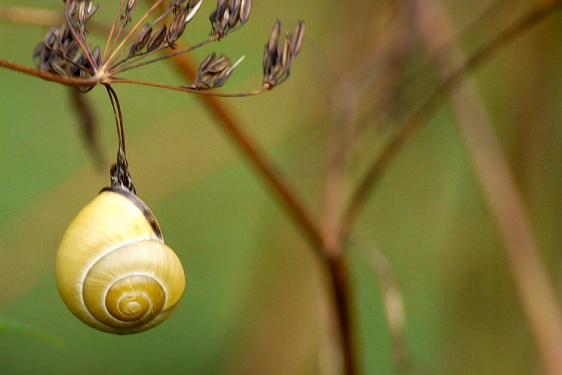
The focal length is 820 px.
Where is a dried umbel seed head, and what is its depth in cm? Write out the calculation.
Pixel: (160, 28)
Endpoints: (44, 38), (302, 24)
Size in pixels = sqrt((302 - 44)^2 + (38 - 24)^2) = 258 px
Physical size ≈ 3.8 cm
Depth = focal length * physical size / size in pixels = 820 * 3.8 / 258 = 12.1 cm
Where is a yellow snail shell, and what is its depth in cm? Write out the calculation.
Pixel: (118, 266)
Endpoints: (97, 197), (138, 331)
Size in pixels = sqrt((138 - 97)^2 + (331 - 197)^2) = 140 px
Physical size ≈ 2.1 cm
Depth = focal length * physical size / size in pixels = 820 * 2.1 / 140 = 12.3 cm
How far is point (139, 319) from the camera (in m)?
0.123
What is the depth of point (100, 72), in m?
0.119
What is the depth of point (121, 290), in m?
0.123
